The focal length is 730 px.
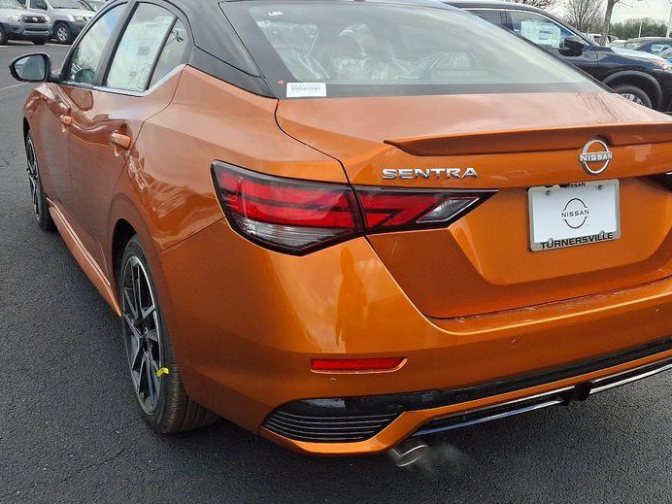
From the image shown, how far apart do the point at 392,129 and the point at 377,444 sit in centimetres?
83

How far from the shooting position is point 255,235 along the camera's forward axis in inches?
73.6

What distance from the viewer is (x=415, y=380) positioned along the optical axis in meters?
1.88

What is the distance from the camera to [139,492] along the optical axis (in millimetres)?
2337

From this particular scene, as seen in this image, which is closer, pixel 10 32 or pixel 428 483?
pixel 428 483

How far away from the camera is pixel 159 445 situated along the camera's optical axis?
102 inches

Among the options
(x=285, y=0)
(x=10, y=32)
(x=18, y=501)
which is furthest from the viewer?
(x=10, y=32)

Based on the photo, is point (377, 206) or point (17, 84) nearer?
point (377, 206)

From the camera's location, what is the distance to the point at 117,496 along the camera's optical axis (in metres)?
2.32

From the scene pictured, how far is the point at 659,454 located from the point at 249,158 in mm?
1813

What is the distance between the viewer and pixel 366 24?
9.18ft

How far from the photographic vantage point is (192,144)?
2.17 metres

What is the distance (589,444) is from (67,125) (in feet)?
8.88

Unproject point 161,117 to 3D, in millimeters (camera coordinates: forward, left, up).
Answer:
(2446, 580, 450)

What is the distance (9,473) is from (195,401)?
0.66 meters

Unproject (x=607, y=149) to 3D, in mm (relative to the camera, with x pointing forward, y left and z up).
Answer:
(2017, -752, 285)

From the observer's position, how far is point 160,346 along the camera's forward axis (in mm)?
2440

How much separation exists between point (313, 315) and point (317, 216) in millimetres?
246

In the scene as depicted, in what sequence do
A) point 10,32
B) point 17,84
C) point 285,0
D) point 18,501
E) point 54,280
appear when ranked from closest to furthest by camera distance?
point 18,501, point 285,0, point 54,280, point 17,84, point 10,32

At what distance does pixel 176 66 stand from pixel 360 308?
1.28 meters

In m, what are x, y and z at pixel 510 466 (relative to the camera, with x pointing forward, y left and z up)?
(2.50, -0.60, -0.73)

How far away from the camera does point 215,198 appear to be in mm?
1982

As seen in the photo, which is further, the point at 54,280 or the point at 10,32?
the point at 10,32
